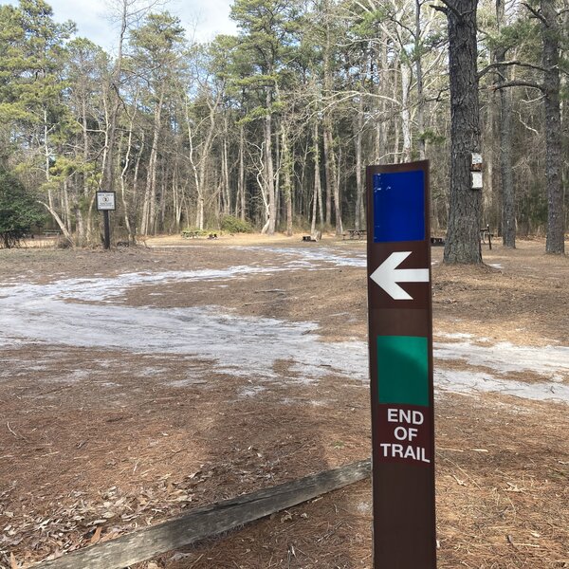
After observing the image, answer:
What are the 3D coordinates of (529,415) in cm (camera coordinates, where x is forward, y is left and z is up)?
(375, -183, -98)

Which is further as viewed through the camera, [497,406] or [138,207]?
[138,207]

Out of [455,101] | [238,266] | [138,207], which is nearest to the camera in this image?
[455,101]

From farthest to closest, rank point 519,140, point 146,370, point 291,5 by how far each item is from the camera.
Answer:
1. point 291,5
2. point 519,140
3. point 146,370

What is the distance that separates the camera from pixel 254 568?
210 cm

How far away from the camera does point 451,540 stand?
2229mm

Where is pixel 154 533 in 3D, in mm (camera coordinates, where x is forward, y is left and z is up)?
(2209, 572, -1091)

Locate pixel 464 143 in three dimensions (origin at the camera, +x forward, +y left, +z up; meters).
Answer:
(9.40, -3.35, 2.63)

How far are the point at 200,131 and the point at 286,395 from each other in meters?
45.6

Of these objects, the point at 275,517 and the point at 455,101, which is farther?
the point at 455,101

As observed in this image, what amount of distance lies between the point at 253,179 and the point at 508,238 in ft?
123

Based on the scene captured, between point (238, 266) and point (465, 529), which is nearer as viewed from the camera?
point (465, 529)

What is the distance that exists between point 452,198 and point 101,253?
15591 mm

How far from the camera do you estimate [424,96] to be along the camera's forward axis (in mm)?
20250

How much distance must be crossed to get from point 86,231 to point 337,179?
23.2 metres

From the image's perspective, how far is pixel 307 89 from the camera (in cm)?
2172

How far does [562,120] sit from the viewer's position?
83.9 feet

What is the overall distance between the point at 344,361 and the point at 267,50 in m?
36.3

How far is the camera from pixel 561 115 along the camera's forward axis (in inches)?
1005

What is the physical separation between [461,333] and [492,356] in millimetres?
1046

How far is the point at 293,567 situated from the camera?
82.0 inches

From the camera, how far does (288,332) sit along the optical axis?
714 cm

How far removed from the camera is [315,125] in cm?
3784
